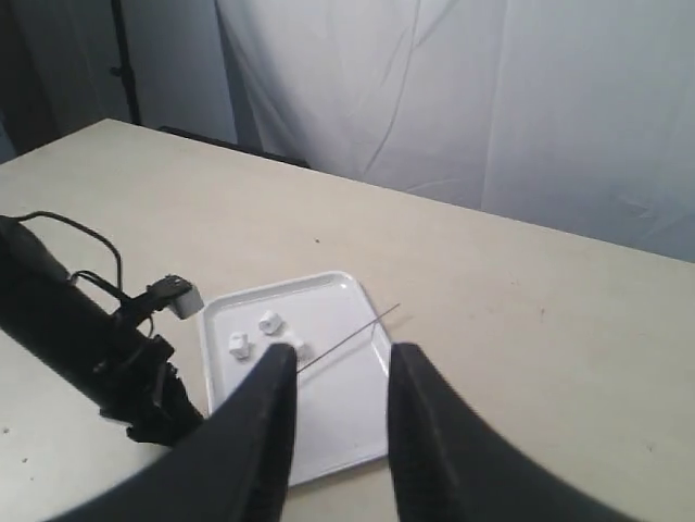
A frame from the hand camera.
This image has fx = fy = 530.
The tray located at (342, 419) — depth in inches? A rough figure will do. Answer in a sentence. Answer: From the lens, the tray located at (342, 419) is about 20 inches away.
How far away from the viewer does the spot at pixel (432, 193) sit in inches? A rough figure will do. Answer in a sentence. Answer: By my estimate, the spot at pixel (432, 193) is 39 inches from the camera.
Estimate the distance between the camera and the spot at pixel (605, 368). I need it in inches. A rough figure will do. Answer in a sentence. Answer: In this image, the depth of the spot at pixel (605, 368) is roughly 22 inches.
